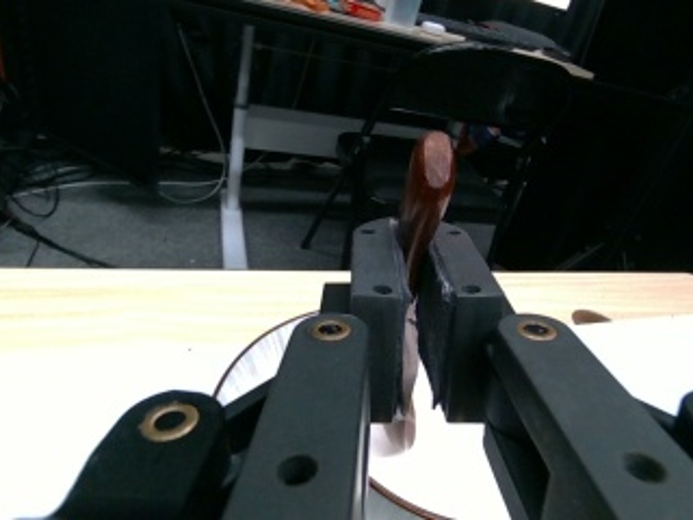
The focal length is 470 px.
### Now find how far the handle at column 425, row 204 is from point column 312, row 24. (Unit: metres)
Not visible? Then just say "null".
0.862

